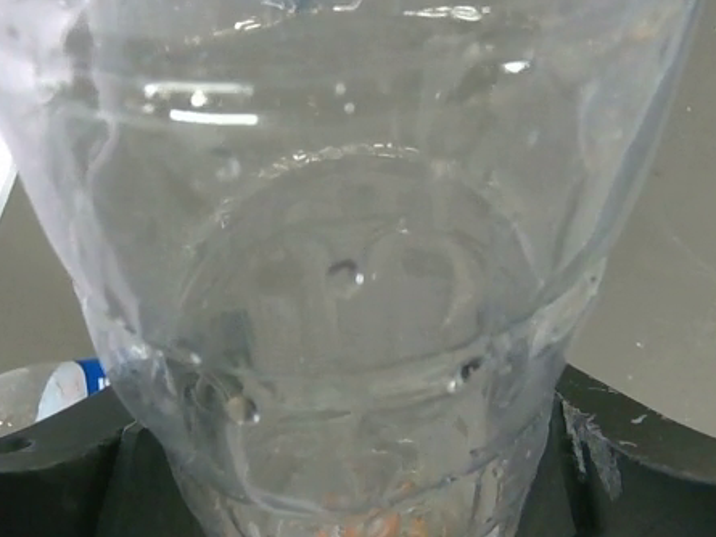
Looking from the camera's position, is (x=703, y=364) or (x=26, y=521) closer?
(x=26, y=521)

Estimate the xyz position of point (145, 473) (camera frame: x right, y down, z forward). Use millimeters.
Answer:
(-28, 27, 84)

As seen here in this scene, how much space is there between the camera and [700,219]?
389 mm

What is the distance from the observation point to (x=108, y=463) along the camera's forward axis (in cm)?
7.6

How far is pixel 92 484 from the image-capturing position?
7.2cm

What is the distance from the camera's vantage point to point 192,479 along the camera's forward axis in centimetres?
9.5

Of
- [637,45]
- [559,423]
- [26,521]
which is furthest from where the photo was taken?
[637,45]

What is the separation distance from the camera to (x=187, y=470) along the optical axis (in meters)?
0.09

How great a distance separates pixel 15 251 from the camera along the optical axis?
63.9 centimetres

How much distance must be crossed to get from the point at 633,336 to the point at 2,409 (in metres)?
0.38

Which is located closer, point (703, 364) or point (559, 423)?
point (559, 423)

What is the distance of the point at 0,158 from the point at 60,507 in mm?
703

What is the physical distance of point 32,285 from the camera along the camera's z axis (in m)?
0.62

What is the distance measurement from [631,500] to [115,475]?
0.06m

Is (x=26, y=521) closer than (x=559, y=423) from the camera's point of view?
Yes

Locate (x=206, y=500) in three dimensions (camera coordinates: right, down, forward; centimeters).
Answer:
(-2.3, 3.5, 9.6)

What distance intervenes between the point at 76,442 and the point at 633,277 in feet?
1.27

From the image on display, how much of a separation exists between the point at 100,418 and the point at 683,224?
1.288 ft

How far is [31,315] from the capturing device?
24.41 inches

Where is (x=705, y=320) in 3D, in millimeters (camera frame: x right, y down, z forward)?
(213, 32, 383)

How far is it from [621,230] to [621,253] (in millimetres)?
15

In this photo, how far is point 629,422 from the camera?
0.270ft

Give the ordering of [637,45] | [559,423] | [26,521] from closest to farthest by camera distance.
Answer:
[26,521], [559,423], [637,45]
